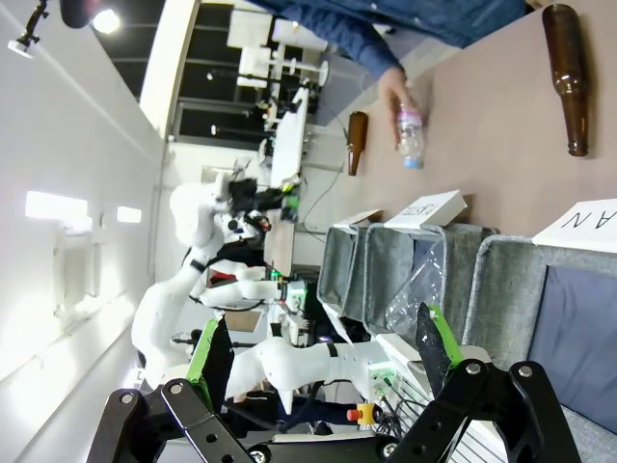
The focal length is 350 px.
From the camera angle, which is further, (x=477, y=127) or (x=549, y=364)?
(x=477, y=127)

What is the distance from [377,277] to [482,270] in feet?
1.10

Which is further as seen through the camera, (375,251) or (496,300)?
(375,251)

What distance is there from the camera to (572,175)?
12.94 inches

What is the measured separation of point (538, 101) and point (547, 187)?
12.5 cm

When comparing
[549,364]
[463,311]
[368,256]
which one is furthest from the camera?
[368,256]

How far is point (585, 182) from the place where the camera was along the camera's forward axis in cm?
30.6

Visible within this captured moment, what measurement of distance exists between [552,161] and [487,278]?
177 mm

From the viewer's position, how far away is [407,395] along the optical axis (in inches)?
32.51

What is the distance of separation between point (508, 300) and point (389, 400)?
24.59 inches

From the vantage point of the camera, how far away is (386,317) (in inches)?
27.47

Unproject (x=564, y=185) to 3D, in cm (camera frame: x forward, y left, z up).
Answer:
(34.2, -32.2, 6.8)

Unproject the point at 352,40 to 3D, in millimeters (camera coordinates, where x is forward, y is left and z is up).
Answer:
(639, -104, 415)

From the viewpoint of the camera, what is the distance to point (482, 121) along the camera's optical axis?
1.646 feet

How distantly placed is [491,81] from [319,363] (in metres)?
0.79

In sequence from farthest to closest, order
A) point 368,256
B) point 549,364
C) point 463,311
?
point 368,256, point 463,311, point 549,364

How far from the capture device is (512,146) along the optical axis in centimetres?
43.7

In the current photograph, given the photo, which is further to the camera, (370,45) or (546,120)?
(370,45)

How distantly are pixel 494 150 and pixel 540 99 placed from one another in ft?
0.39

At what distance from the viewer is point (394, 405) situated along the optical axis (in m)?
0.88

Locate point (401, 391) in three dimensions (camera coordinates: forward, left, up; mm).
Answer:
(860, -267, -400)

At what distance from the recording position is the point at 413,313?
0.64 metres

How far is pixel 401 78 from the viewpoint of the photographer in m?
0.62
